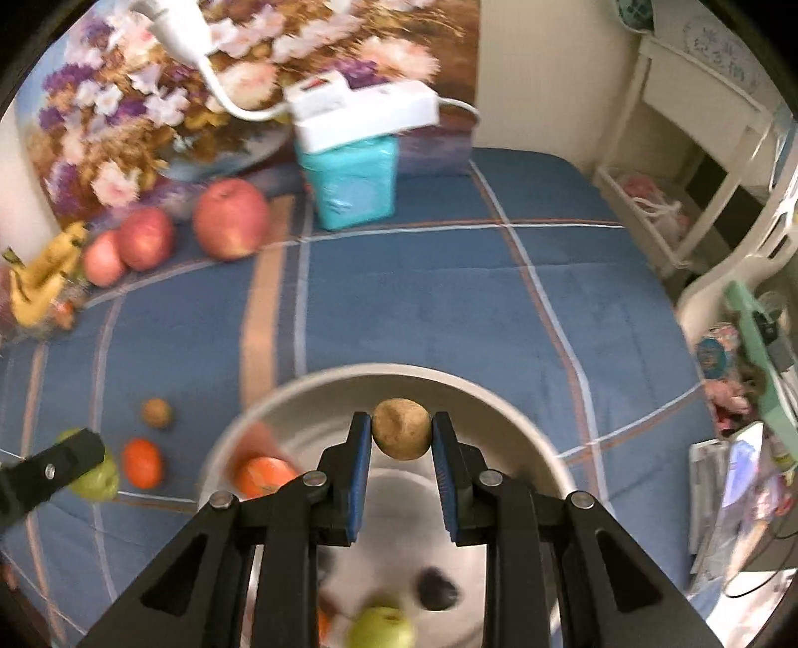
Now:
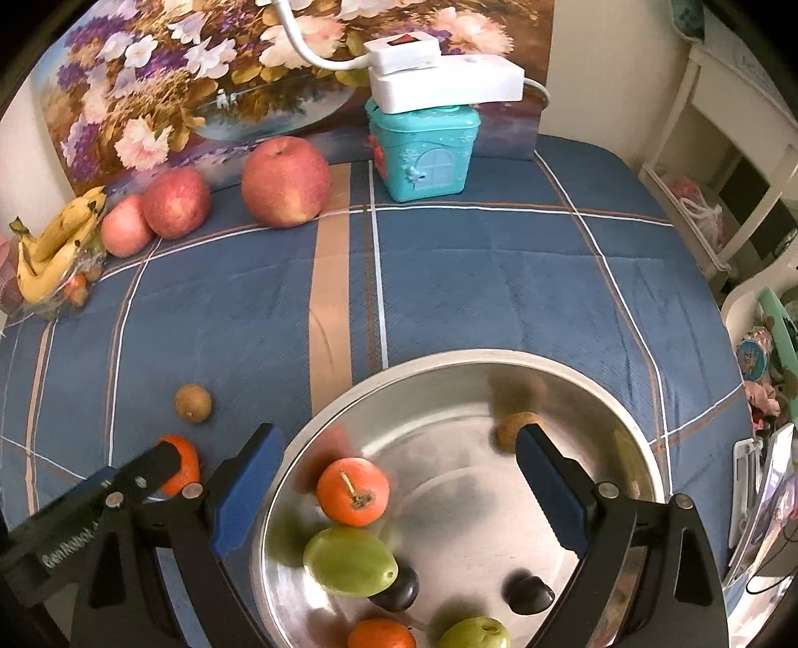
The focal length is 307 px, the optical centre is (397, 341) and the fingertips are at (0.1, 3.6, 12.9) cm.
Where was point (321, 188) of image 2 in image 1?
[259, 225]
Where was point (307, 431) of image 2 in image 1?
[226, 434]
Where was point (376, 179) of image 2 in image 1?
[311, 210]
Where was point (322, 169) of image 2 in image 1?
[260, 208]
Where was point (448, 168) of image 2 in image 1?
[371, 196]
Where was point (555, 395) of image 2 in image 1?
[447, 402]
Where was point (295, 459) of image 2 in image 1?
[217, 457]
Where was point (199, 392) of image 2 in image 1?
[162, 404]
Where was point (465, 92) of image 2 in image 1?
[378, 125]
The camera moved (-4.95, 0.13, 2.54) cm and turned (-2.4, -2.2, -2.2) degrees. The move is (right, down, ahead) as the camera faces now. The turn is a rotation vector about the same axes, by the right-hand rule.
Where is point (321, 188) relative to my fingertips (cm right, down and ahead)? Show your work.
In image 1: (259, 225)
Lens distortion: too large to triangulate
Estimated depth ≈ 21.1 cm
Right of the camera ≈ -5.9 cm
Down from the camera ≈ -11.9 cm
Offset = (right, down, depth) − fingertips = (-5.9, -11.9, 21.1) − (0.1, 3.6, 12.9) = (-6.0, -15.5, 8.2) cm
Between the fingers? no
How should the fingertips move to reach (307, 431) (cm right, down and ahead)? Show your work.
In image 1: (226, 434)
Lens distortion: too large to triangulate
Estimated depth ≈ 13.6 cm
Right of the camera ≈ -4.2 cm
Down from the camera ≈ 4.2 cm
Offset = (right, down, depth) − fingertips = (-4.2, 4.2, 13.6) − (0.1, 3.6, 12.9) = (-4.3, 0.6, 0.7) cm
Between the fingers? maybe
